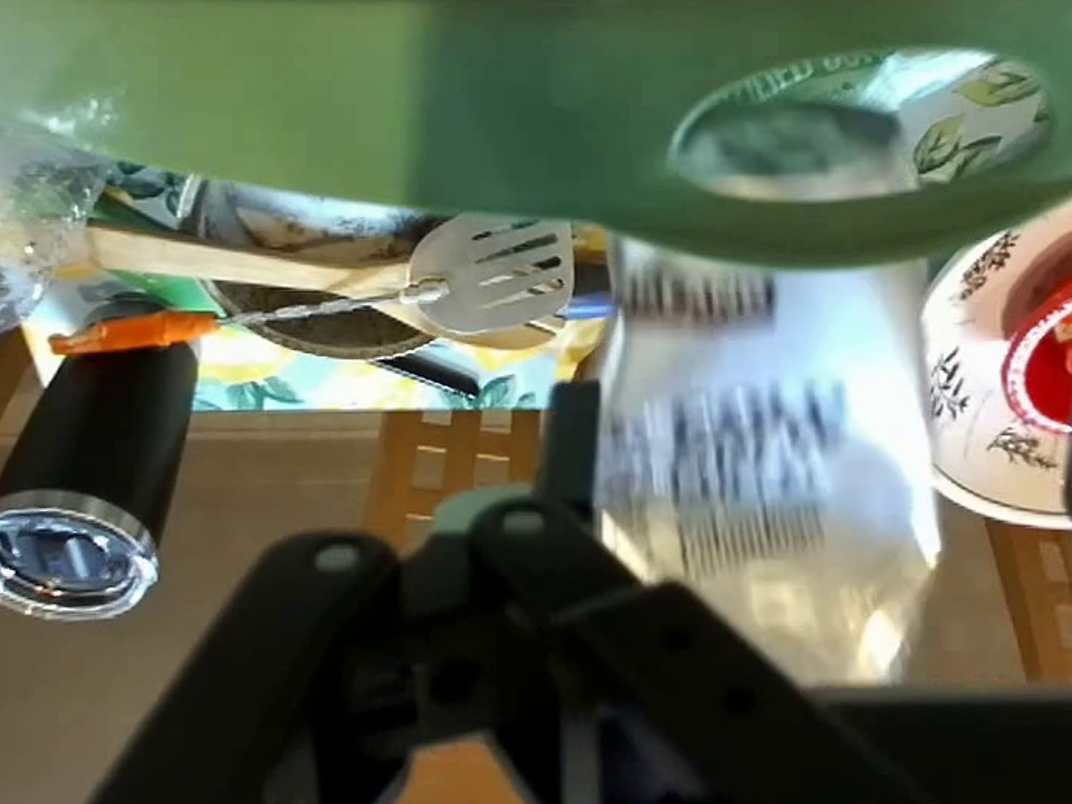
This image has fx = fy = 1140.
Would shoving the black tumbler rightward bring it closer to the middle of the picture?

Yes.

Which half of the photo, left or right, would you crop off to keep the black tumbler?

Right.

